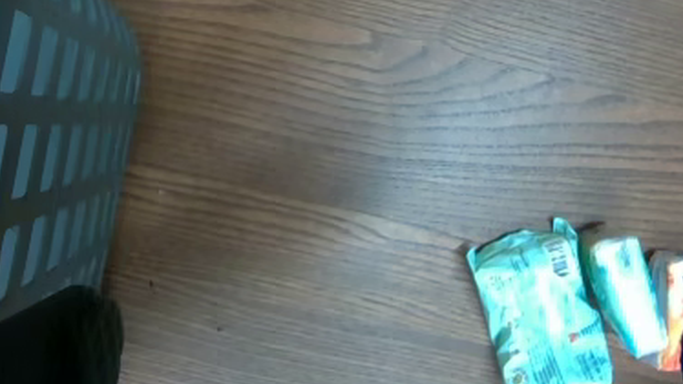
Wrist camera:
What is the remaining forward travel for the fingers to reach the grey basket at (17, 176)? 0.10 meters
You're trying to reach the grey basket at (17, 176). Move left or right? left
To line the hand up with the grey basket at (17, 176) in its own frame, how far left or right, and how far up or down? left by 0.13 meters, down by 0.04 meters
